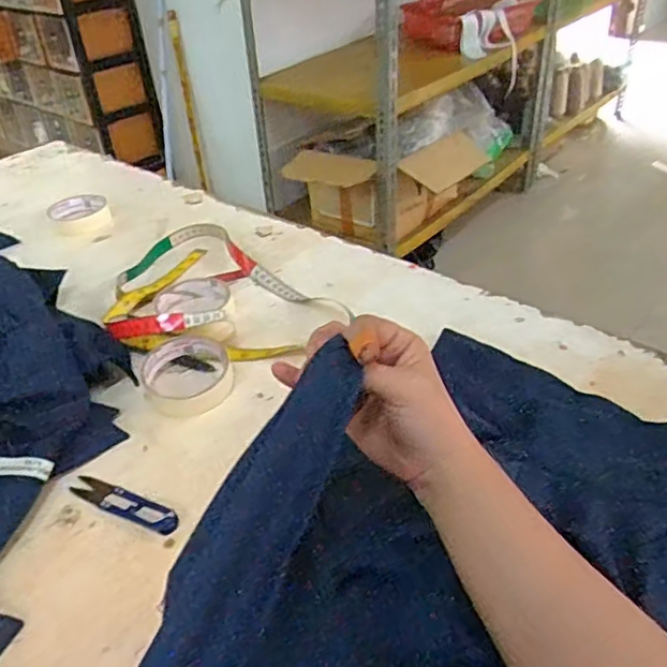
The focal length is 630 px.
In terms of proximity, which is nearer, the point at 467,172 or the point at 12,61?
the point at 467,172

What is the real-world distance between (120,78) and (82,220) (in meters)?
1.46

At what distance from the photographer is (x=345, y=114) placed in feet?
5.65

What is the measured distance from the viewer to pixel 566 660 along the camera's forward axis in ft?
1.04

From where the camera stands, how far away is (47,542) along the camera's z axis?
18.74 inches

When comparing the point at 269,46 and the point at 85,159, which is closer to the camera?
the point at 85,159

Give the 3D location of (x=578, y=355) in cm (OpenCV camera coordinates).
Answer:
(23.1, 2.1, 59.7)

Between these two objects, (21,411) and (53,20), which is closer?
(21,411)

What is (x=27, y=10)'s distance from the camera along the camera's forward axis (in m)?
2.07

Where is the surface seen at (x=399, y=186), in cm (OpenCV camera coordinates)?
(18.3, -40.9, 175.4)

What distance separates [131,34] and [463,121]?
1.12 m

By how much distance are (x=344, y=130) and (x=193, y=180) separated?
28.66 inches

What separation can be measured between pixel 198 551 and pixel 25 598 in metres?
0.19

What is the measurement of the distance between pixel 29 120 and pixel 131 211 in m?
1.85

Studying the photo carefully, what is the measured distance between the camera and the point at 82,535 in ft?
1.57

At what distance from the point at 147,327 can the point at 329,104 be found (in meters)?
1.28

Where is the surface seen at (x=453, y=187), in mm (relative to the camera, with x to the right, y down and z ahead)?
(382, -468, 2022)

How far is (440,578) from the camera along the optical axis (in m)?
0.36

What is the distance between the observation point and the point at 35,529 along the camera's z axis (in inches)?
19.07

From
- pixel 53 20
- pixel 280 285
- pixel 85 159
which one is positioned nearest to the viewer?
pixel 280 285

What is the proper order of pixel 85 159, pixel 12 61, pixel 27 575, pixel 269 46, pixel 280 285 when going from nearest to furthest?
pixel 27 575, pixel 280 285, pixel 85 159, pixel 269 46, pixel 12 61

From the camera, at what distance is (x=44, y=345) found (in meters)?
0.57

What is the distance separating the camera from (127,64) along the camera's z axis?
2118 millimetres
